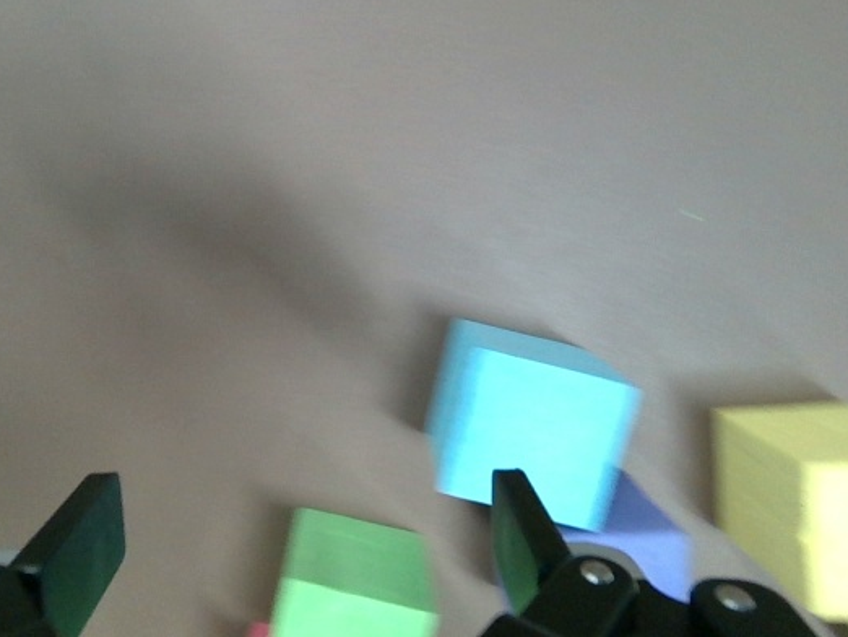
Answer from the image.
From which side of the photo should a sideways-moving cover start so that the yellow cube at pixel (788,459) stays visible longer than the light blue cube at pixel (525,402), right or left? left
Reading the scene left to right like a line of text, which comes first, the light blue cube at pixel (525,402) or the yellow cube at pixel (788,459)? the light blue cube
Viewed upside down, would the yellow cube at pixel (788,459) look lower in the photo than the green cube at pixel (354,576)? yes
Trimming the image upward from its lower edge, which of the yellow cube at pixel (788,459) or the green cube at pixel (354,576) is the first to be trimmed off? the green cube
